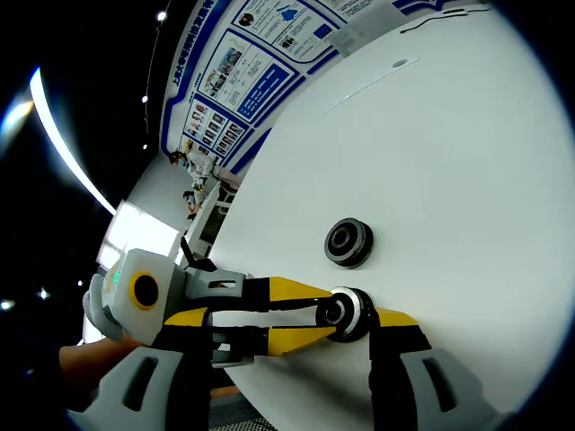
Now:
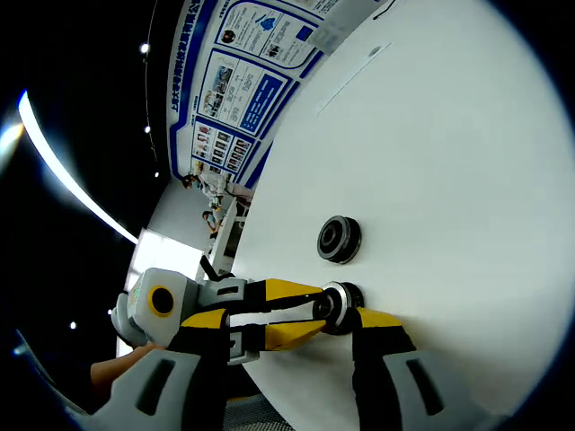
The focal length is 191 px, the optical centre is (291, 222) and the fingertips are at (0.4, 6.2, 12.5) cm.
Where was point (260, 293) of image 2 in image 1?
[263, 291]
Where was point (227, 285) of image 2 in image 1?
[221, 277]
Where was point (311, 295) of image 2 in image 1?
[320, 299]
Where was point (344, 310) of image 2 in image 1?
[357, 317]
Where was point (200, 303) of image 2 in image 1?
[187, 295]
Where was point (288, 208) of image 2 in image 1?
[286, 202]
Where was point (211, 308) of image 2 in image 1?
[199, 304]
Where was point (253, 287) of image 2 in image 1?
[254, 284]
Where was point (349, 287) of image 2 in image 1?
[360, 293]
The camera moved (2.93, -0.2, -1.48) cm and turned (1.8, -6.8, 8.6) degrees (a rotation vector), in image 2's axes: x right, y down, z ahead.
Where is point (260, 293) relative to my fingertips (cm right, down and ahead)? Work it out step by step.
In image 1: (263, 291)
Lens distortion: small
With the camera's turn undone = (263, 291) rotated by (-1.8, 6.8, -8.6) degrees = (297, 299)
Shift in x = 297 - 260 = 37 px
Pixels from centre = 297 - 291 = 6 px
Depth = (focal length × move right - pixels from centre × move ahead) / shift = (191 × 2.93 - 6 × (-1.48)) / 37 = (559.63 - (-8.88)) / 37 = 568.51 / 37 = 15.4 cm
Right of the camera ≈ -2.6 cm
Down from the camera ≈ 6.0 cm
Offset = (right, down, depth) - fingertips = (-2.6, 6.0, 15.4) - (0.4, 6.2, 12.5) = (-3.0, -0.2, 2.9) cm
Between the fingers? no
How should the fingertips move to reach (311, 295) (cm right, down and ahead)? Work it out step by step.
In image 1: (320, 299)
Lens distortion: small
With the camera's turn undone = (320, 299) rotated by (-1.8, 6.8, -8.6) degrees = (356, 301)
Shift in x = 356 - 311 = 45 px
Pixels from centre = 356 - 291 = 65 px
Depth = (focal length × move right - pixels from centre × move ahead) / shift = (191 × 2.93 - 65 × (-1.48)) / 45 = (559.63 - (-96.2)) / 45 = 655.83 / 45 = 14.6 cm
Right of the camera ≈ 1.6 cm
Down from the camera ≈ 5.9 cm
Offset = (right, down, depth) - fingertips = (1.6, 5.9, 14.6) - (0.4, 6.2, 12.5) = (1.2, -0.3, 2.1) cm
Between the fingers? no
